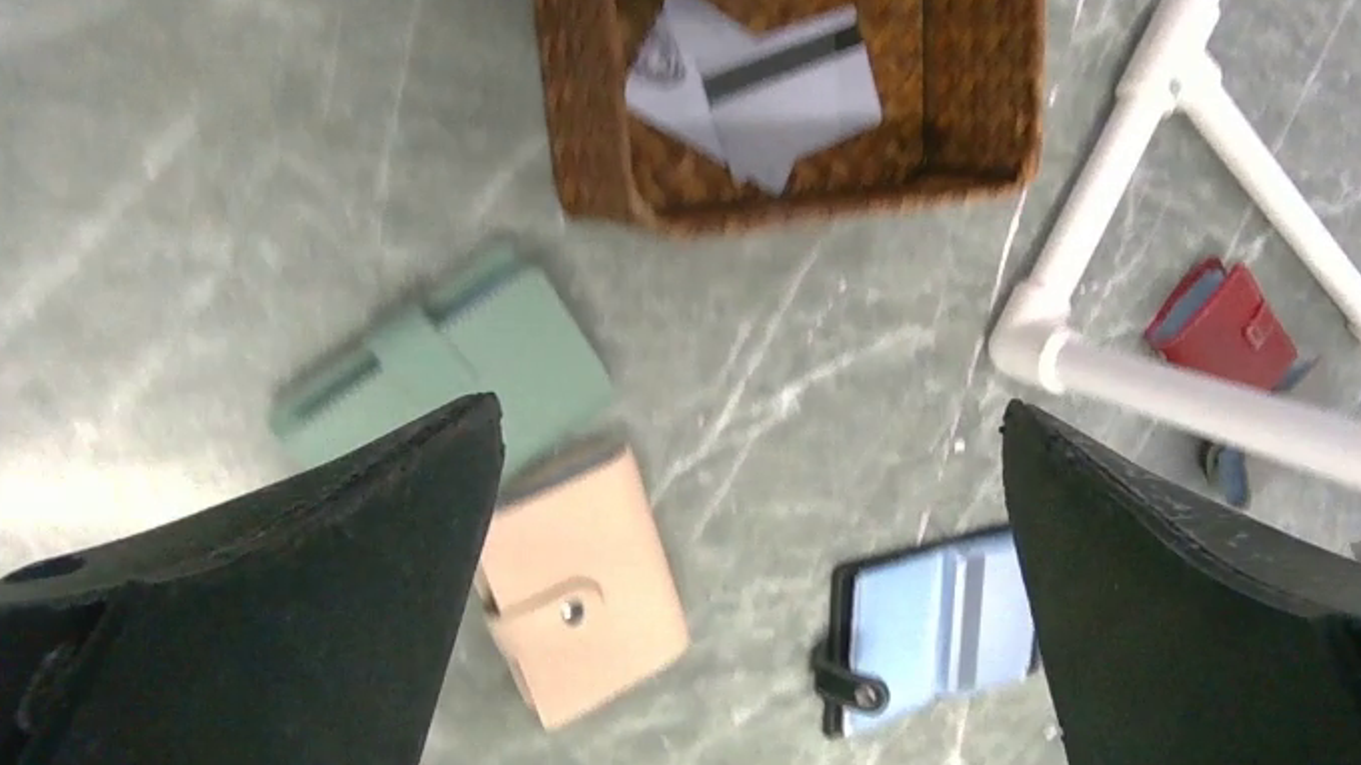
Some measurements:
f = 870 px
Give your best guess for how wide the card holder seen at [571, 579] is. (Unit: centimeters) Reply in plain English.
Roughly 7.6 cm.

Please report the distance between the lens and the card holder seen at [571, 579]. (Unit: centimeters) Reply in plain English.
That's 35.6 cm.

